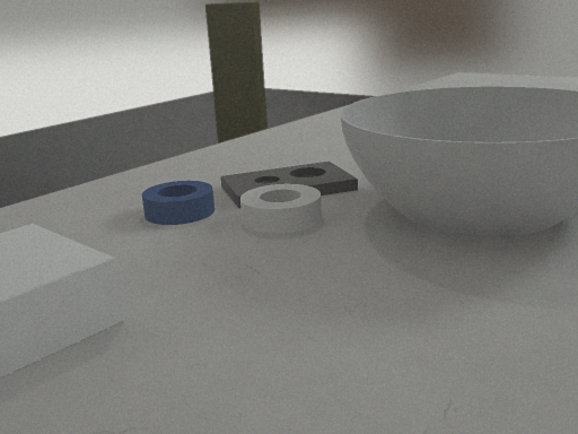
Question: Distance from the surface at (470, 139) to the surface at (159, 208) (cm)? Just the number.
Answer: 27.9

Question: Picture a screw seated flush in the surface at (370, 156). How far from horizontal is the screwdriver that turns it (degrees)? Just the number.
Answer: 17

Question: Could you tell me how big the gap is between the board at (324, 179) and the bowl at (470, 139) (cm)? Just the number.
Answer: 2.8

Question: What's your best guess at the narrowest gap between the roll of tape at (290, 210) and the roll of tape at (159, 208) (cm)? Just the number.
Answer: 2.9

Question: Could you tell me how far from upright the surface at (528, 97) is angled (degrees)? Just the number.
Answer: 8

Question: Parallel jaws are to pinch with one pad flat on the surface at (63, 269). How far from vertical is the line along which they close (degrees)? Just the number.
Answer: 1

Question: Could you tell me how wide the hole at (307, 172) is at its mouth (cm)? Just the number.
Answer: 3.3

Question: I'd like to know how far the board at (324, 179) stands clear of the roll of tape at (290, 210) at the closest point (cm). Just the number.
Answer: 0.9

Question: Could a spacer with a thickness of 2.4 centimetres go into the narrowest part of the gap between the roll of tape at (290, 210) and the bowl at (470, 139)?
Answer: Yes.

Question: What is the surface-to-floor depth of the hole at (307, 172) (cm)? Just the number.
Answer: 0.7

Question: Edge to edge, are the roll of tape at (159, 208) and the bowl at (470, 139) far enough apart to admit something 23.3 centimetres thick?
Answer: No.

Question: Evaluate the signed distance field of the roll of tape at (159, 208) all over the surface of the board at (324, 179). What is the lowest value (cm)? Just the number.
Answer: 1.8

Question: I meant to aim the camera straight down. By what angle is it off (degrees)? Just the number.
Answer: 70

